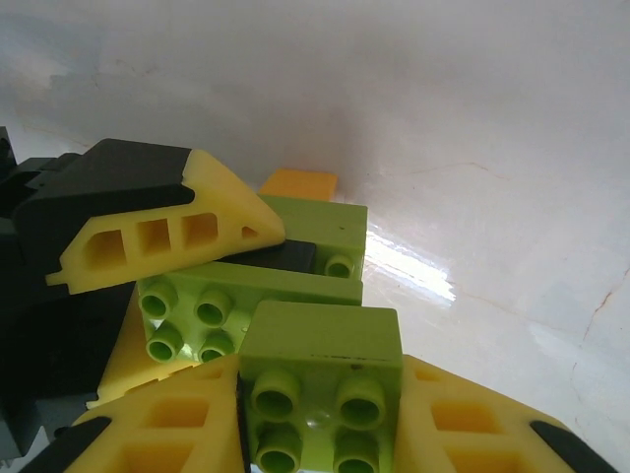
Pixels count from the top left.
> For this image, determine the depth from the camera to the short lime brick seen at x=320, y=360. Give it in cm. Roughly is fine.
7
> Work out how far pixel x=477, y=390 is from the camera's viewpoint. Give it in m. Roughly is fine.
0.07
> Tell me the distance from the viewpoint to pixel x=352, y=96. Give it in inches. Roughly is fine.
7
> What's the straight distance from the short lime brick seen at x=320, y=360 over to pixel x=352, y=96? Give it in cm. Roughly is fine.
14
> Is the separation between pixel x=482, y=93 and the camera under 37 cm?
yes
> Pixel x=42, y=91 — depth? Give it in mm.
203
